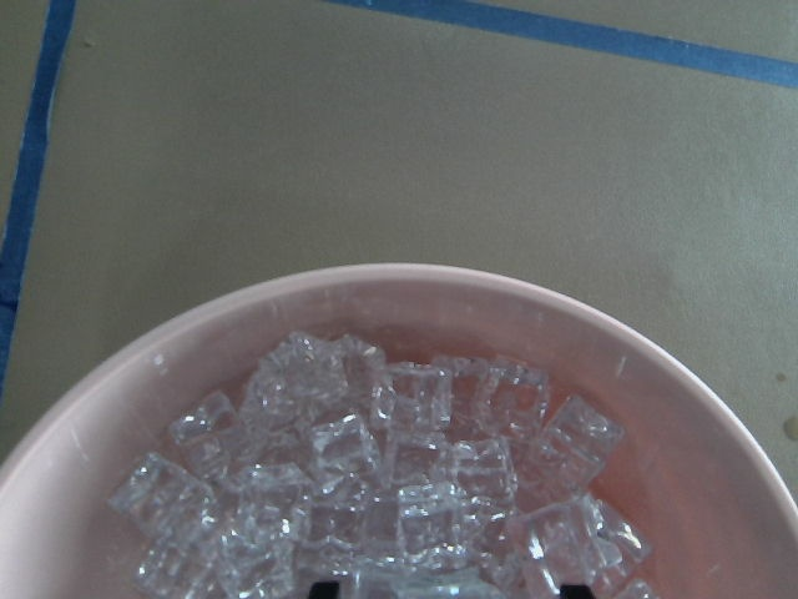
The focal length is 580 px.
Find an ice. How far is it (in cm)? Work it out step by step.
Pixel: (430, 508)
Opposite edges: (400, 528), (463, 525)
Apparent span = sqrt((463 - 400)^2 + (528 - 525)^2) = 63 px
Physical span: about 2.0 cm
Depth = focal length * physical span / apparent span = 580 * 2.0 / 63 = 18.4 cm
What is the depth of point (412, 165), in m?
0.23
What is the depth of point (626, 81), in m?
0.23
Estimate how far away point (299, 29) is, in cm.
22.4
